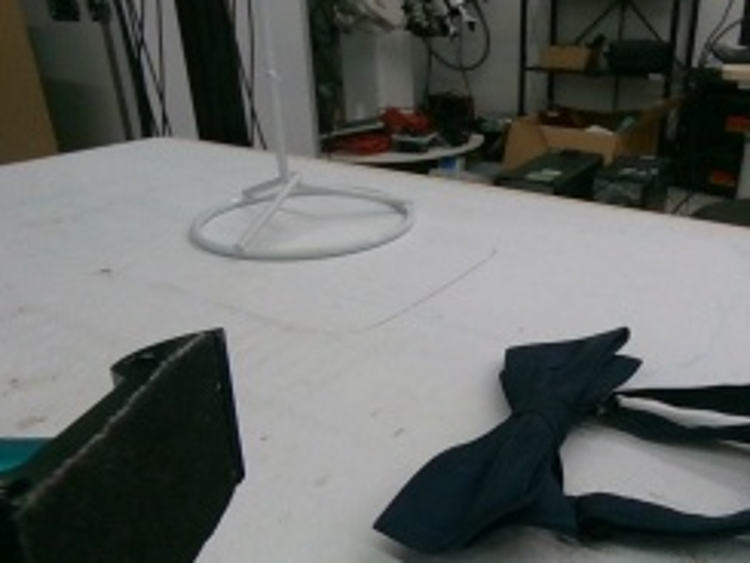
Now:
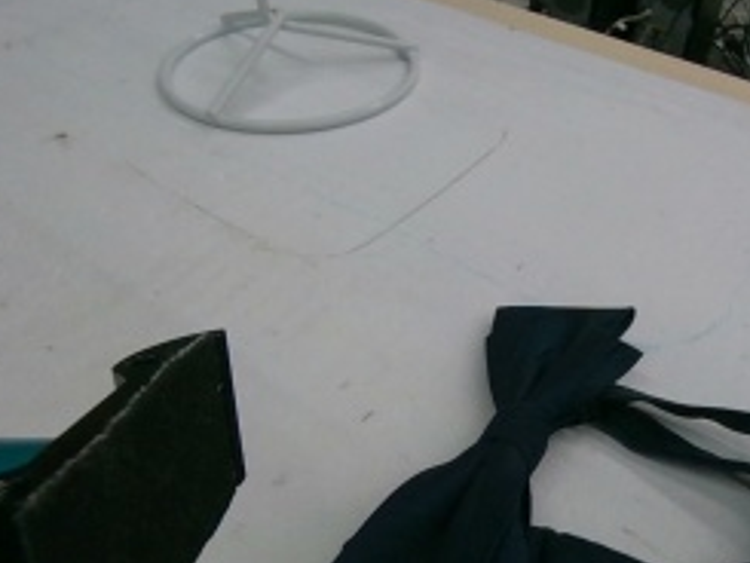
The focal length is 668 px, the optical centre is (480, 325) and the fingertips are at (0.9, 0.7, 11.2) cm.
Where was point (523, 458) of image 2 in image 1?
[547, 423]
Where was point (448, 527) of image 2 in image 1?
[483, 481]
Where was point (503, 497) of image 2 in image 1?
[533, 449]
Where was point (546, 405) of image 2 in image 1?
[563, 393]
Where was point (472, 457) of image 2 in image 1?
[502, 427]
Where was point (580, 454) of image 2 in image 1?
[599, 445]
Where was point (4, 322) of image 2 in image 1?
[55, 390]
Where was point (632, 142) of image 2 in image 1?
[605, 248]
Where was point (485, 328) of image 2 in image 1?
[497, 367]
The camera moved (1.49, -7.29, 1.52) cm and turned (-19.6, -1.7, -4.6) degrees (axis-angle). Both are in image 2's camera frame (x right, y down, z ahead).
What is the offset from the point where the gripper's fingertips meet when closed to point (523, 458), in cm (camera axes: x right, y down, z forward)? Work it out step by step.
Match in image 1: (547, 423)
Lens distortion: small
Corrected for the turn = (547, 423) rotated by (19.6, 1.7, 4.6) degrees = (569, 198)
Shift in y = 198 - 458 = -260 px
Pixels from centre = 198 - 325 = -127 px
Depth = (focal length * move down - pixels from centre * move ahead) / shift = (668 * (-7.29) - (-127) * 1.52) / (-260) = (-4869.72 - (-193.04)) / (-260) = -4676.68 / (-260) = 18.0 cm
Right of the camera = (x - centre x) * depth / focal length = (523 - 480) * 18.0 / 668 = 1.2 cm
Down from the camera = (y - centre y) * depth / focal length = (458 - 325) * 18.0 / 668 = 3.6 cm
Offset = (right, down, depth) - fingertips = (1.2, 3.6, 18.0) - (0.9, 0.7, 11.2) = (0.3, 2.9, 6.8) cm
Between the fingers? no
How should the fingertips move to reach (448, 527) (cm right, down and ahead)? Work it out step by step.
Match in image 1: (483, 481)
Lens distortion: small
Corrected for the turn = (483, 481) rotated by (19.6, 1.7, 4.6) degrees = (500, 250)
Shift in y = 250 - 527 = -277 px
Pixels from centre = 250 - 325 = -75 px
Depth = (focal length * move down - pixels from centre * move ahead) / shift = (668 * (-7.29) - (-75) * 1.52) / (-277) = (-4869.72 - (-114)) / (-277) = -4755.72 / (-277) = 17.2 cm
Right of the camera = (x - centre x) * depth / focal length = (448 - 480) * 17.2 / 668 = -0.8 cm
Down from the camera = (y - centre y) * depth / focal length = (527 - 325) * 17.2 / 668 = 5.2 cm
Offset = (right, down, depth) - fingertips = (-0.8, 5.2, 17.2) - (0.9, 0.7, 11.2) = (-1.7, 4.5, 6.0) cm
Between the fingers? no
